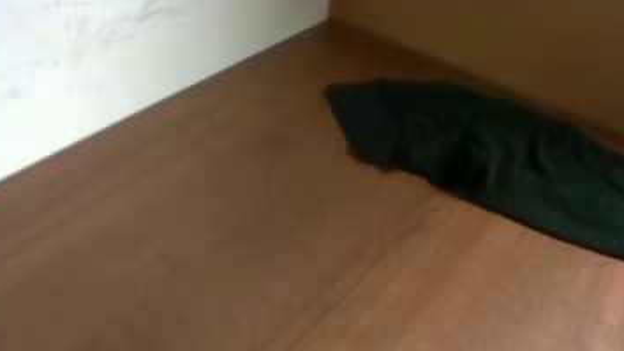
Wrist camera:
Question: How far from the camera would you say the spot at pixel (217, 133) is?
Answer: 31.5 in, roughly.

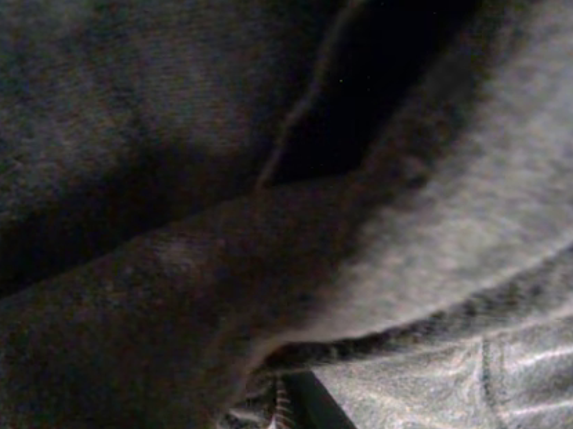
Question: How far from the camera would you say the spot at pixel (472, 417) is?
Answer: 5.0 in, roughly.

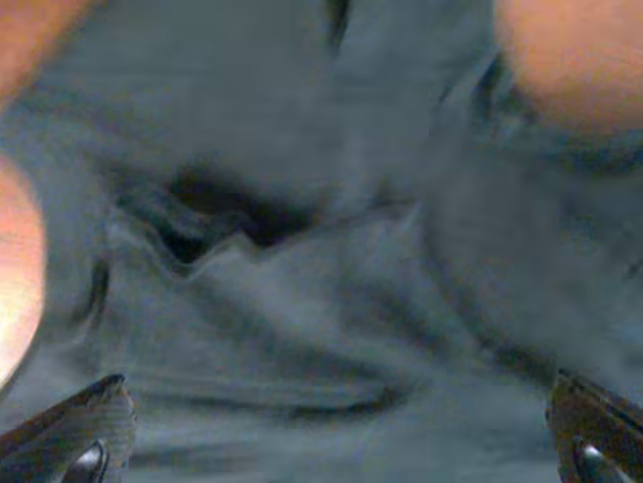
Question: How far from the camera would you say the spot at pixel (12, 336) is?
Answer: 9.2 in, roughly.

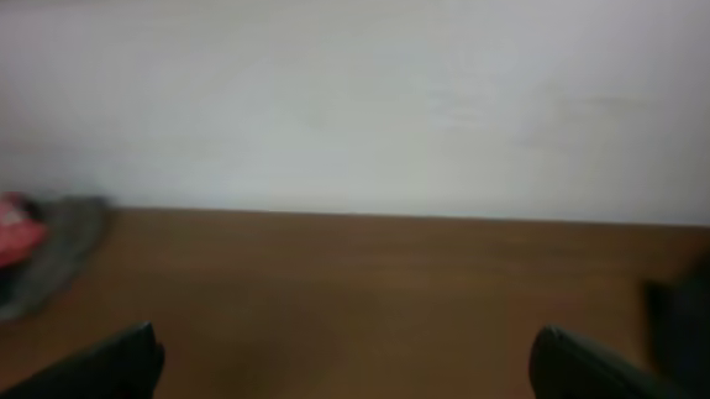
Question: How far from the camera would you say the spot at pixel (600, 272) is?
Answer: 19.6 in, roughly.

